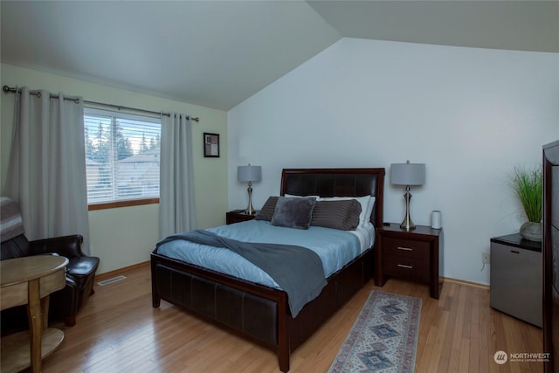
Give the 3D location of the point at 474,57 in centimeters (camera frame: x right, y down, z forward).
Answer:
(203, -135, 304)

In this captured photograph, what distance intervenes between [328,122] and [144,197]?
2.74m

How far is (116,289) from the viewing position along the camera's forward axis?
322cm

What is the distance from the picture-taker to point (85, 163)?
3.29m

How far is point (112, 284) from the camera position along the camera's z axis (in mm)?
3361

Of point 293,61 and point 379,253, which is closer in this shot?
point 379,253

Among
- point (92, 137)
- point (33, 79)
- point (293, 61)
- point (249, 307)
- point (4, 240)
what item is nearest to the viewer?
point (249, 307)

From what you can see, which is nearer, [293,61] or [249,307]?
[249,307]

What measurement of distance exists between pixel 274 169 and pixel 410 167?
211 cm

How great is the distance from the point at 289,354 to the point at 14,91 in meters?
3.39

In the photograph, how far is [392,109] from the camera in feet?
11.7

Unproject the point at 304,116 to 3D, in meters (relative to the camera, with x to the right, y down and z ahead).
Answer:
(0.36, -1.02, 4.27)

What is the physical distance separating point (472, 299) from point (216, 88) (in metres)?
4.00

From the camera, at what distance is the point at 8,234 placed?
2.51m

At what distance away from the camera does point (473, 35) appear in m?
2.72

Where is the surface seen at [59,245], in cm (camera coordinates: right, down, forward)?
(-214, 57, 285)

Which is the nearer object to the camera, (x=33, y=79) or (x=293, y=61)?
(x=33, y=79)

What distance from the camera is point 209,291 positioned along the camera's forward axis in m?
2.30

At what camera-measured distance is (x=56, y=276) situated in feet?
5.98

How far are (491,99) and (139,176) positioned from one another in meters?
4.24

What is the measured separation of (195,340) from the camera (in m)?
2.26

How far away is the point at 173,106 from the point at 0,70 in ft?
6.03

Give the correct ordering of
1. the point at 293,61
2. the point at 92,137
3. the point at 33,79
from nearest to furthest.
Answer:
1. the point at 33,79
2. the point at 92,137
3. the point at 293,61
